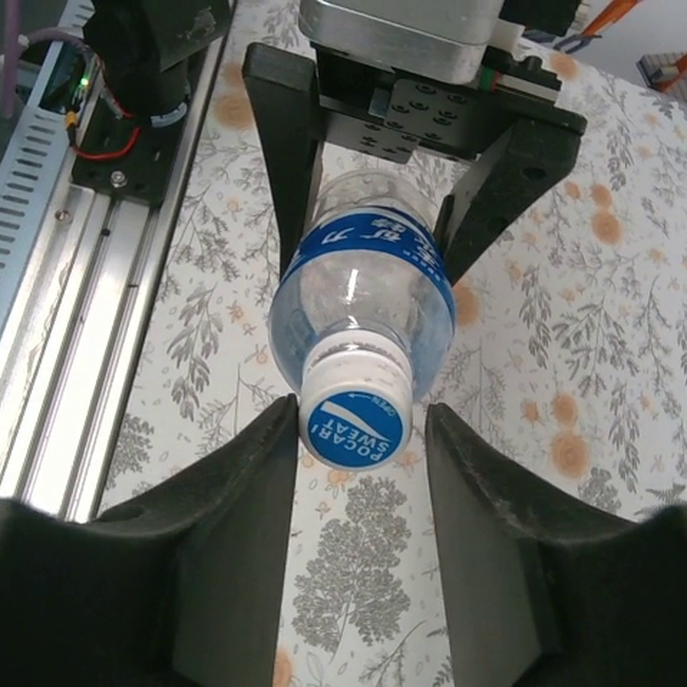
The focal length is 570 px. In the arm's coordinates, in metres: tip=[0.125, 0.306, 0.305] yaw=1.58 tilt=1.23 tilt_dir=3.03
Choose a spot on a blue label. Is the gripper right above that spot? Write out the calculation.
Blue label: at (354, 426)
Going straight down, the gripper lands at: (361, 414)
Error right in the picture ~ -0.003 m
Error up in the picture ~ -0.005 m
Picture right, in the arm's axes = (cos(yaw), sin(yaw)) = (cos(1.58), sin(1.58)) = (-0.009, 1.000)
Picture up, in the arm's axes = (-sin(yaw), cos(yaw)) = (-1.000, -0.009)
Move = error right * picture right + error up * picture up = -0.003 * (-0.009, 1.000) + (-0.005) * (-1.000, -0.009) = (0.005, -0.003) m
Goal = tip + move = (0.125, 0.306) + (0.005, -0.003) = (0.130, 0.303) m
Length of the move = sqrt(0.005**2 + (-0.003)**2) = 0.006 m
Lined up (within 0.02 m)? 0.006 < 0.02, so yes
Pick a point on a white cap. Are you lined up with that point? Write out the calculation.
White cap: at (357, 373)
Going straight down, the gripper lands at: (361, 414)
Error right in the picture ~ -0.005 m
Error up in the picture ~ 0.007 m
Picture right, in the arm's axes = (cos(yaw), sin(yaw)) = (cos(1.58), sin(1.58)) = (-0.009, 1.000)
Picture up, in the arm's axes = (-sin(yaw), cos(yaw)) = (-1.000, -0.009)
Move = error right * picture right + error up * picture up = -0.005 * (-0.009, 1.000) + 0.007 * (-1.000, -0.009) = (-0.007, -0.005) m
Goal = tip + move = (0.125, 0.306) + (-0.007, -0.005) = (0.118, 0.301) m
Length of the move = sqrt((-0.007)**2 + (-0.005)**2) = 0.009 m
Lined up (within 0.02 m)? 0.009 < 0.02, so yes
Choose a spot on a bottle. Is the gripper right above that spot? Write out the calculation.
Bottle: at (360, 323)
Going straight down, the gripper lands at: (361, 414)
Error right in the picture ~ 0.000 m
Error up in the picture ~ 0.026 m
Picture right, in the arm's axes = (cos(yaw), sin(yaw)) = (cos(1.58), sin(1.58)) = (-0.009, 1.000)
Picture up, in the arm's axes = (-sin(yaw), cos(yaw)) = (-1.000, -0.009)
Move = error right * picture right + error up * picture up = 0.000 * (-0.009, 1.000) + 0.026 * (-1.000, -0.009) = (-0.026, 0.000) m
Goal = tip + move = (0.125, 0.306) + (-0.026, 0.000) = (0.099, 0.306) m
Length of the move = sqrt((-0.026)**2 + 0.000**2) = 0.026 m
Lined up (within 0.02 m)? 0.026 >= 0.02, so no
